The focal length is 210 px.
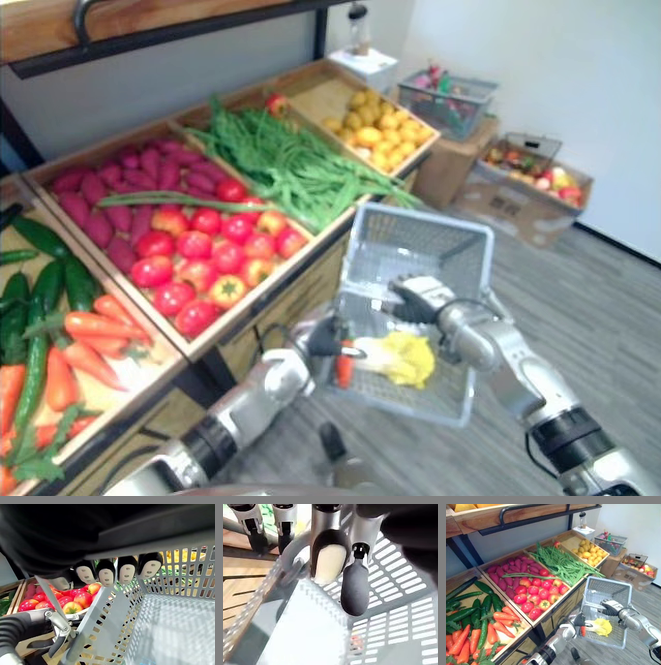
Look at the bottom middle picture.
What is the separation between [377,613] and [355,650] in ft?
0.271

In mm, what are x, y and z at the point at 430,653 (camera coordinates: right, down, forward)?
(129, 91, 272)

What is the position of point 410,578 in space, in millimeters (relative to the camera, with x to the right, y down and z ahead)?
(124, -9, 335)

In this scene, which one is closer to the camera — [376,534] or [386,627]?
[376,534]

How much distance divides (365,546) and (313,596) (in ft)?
0.813

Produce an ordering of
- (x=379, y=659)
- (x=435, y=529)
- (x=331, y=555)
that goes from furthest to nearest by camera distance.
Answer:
(x=379, y=659), (x=331, y=555), (x=435, y=529)

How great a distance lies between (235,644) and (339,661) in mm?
245

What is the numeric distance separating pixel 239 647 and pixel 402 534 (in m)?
0.098

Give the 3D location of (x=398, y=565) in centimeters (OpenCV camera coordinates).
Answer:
(10.4, -2.9, 33.3)

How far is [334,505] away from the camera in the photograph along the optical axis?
0.088 meters

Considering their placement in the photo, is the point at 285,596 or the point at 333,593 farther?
the point at 333,593

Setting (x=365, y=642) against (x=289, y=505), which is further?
(x=365, y=642)

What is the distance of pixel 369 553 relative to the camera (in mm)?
115

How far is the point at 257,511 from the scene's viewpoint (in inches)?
4.50

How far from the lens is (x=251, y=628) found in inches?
4.77

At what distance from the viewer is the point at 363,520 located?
0.333 ft

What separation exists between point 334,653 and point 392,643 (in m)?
0.091

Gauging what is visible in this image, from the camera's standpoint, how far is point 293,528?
14.3cm

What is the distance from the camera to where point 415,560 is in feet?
0.259

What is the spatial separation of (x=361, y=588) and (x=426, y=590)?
265 millimetres

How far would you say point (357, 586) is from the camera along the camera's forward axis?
104 mm

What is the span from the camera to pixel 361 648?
0.345 metres

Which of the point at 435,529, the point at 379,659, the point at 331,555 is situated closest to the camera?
the point at 435,529
